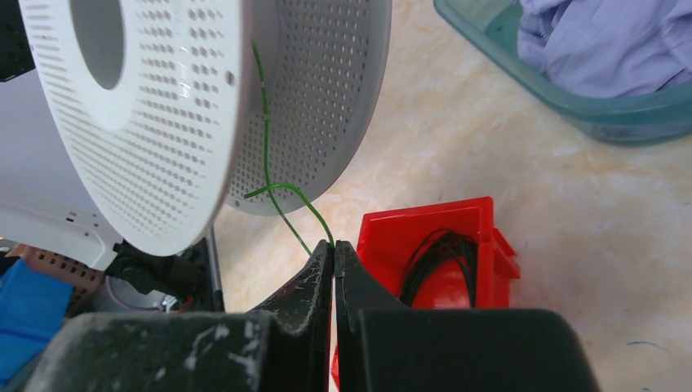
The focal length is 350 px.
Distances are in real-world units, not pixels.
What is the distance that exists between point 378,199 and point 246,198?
266 millimetres

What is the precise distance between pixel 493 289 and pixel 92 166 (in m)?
0.249

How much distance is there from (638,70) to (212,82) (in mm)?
331

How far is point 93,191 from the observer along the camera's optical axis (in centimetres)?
19.1

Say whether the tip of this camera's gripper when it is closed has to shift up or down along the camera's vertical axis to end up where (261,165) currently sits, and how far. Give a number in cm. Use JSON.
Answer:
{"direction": "up", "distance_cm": 3.8}

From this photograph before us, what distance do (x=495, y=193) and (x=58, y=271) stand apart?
35.20 inches

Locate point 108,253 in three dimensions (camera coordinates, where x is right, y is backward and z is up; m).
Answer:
(-0.324, -0.476, -0.075)

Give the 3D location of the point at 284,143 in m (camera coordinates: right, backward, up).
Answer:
(-0.031, -0.175, 0.027)

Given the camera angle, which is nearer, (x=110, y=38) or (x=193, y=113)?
(x=193, y=113)

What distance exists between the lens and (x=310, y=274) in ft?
0.335

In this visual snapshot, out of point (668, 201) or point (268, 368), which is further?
point (668, 201)

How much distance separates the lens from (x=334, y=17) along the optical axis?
0.141 meters

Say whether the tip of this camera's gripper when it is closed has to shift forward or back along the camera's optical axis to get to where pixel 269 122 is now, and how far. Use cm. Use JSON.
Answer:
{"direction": "forward", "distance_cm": 2.9}

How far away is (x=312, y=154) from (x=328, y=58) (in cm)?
4.4

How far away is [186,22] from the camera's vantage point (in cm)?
10.1

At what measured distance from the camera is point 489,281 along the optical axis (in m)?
0.235

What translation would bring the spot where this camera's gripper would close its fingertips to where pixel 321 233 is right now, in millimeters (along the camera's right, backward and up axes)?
(-30, -334, -27)

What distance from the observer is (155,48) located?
0.381 ft

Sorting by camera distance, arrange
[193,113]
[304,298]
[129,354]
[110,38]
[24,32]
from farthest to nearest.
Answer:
[24,32] → [110,38] → [193,113] → [304,298] → [129,354]

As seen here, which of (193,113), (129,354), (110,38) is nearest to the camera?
(129,354)

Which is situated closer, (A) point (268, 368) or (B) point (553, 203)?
(A) point (268, 368)

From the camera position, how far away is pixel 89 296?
841 mm

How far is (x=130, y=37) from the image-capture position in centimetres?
12.5

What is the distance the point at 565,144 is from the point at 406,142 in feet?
0.615

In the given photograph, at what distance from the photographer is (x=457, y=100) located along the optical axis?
449 millimetres

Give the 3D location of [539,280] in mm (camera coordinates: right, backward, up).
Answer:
(159, -288, -67)

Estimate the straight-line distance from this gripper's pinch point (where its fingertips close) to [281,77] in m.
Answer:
0.083
